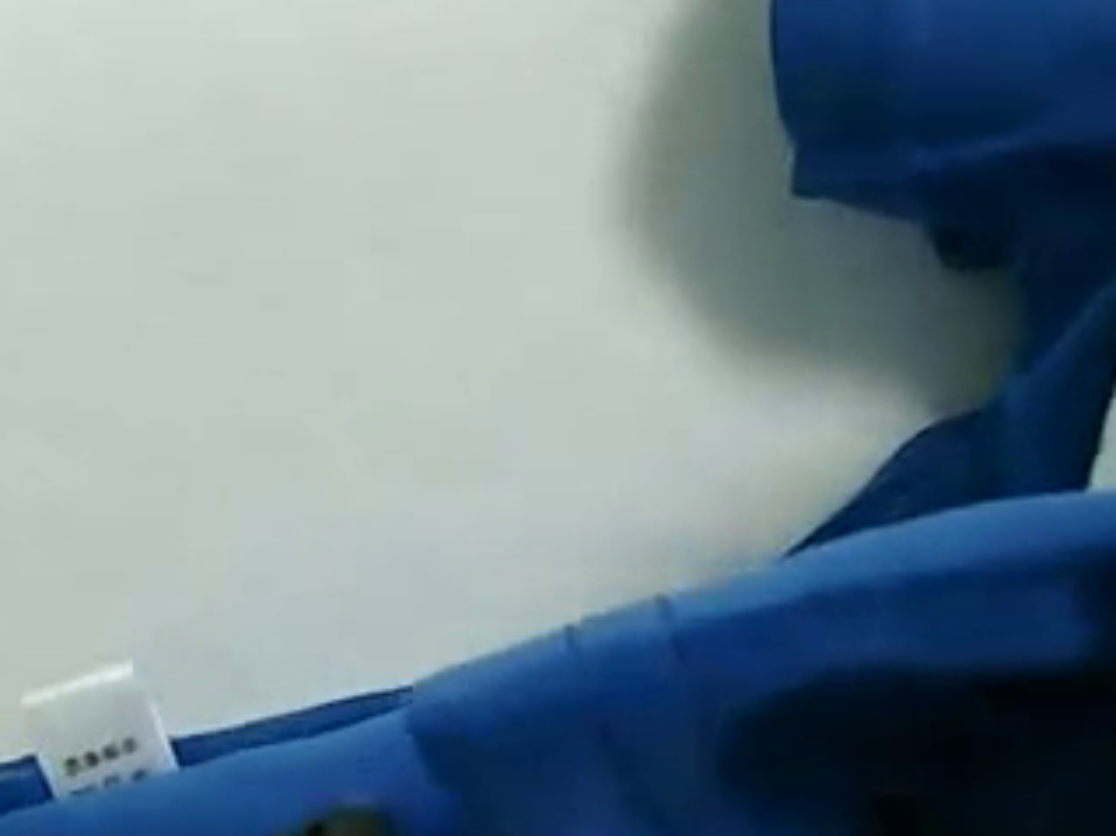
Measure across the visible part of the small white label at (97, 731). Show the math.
Real span ≈ 1.6 cm
Edges: (35, 753), (154, 713)
Span in pixels = √((154 - 35)² + (753 - 713)²) = 126 px
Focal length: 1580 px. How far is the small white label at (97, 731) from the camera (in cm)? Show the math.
Depth = focal length × real span / span in pixels = 1580 × 1.6 / 126 = 20.1 cm
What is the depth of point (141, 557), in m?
0.208
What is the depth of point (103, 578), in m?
0.208
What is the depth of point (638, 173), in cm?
21.2
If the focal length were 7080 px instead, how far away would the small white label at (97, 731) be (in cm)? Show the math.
Depth = focal length × real span / span in pixels = 7080 × 1.6 / 126 = 89.9 cm
